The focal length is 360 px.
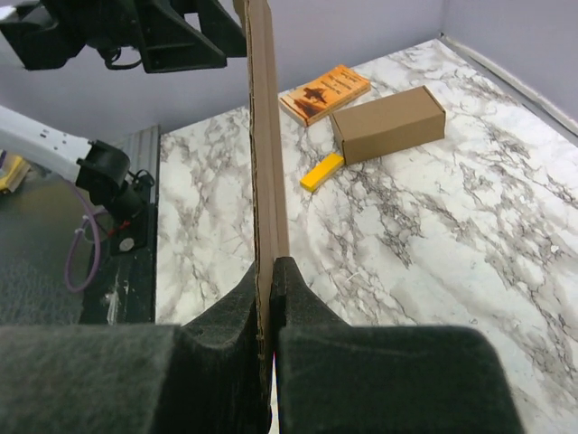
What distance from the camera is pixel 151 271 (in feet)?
1.956

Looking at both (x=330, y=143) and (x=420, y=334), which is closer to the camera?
(x=420, y=334)

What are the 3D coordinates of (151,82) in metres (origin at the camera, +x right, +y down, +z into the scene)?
(-0.322, -0.313, 0.815)

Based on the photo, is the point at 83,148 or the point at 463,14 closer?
the point at 83,148

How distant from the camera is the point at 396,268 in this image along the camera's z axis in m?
0.493

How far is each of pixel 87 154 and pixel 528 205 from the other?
27.10 inches

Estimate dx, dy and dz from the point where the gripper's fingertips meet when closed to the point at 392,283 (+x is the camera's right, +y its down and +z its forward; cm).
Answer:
(14.4, 6.9, 33.1)

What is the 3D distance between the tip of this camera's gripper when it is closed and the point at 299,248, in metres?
0.406

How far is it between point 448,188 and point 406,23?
510mm

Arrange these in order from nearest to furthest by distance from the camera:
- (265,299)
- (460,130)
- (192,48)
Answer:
(265,299) → (192,48) → (460,130)

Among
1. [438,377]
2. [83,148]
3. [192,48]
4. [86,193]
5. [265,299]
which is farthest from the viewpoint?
[86,193]

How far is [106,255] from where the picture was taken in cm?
64.3

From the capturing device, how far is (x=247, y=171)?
0.698 metres

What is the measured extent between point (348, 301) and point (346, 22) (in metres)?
0.654

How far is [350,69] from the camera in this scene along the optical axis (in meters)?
0.799

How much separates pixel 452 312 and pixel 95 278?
56.9 centimetres

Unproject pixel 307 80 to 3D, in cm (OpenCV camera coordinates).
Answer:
(4.2, -34.7, 88.8)

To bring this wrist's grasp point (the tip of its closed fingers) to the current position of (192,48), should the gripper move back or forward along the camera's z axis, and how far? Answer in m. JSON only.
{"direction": "forward", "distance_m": 0.211}

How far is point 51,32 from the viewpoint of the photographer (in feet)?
1.309

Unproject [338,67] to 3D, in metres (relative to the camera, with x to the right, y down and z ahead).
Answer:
(0.109, -0.348, 0.815)

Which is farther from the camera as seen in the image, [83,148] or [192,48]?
[83,148]

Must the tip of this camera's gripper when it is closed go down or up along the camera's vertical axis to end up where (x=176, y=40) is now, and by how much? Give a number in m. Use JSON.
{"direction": "up", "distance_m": 0.199}

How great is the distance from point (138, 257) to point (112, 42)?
34.9cm

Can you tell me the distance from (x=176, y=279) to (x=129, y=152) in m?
0.428

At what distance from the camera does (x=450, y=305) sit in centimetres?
44.3

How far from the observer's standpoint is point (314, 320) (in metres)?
0.081

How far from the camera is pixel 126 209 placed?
2.164 ft
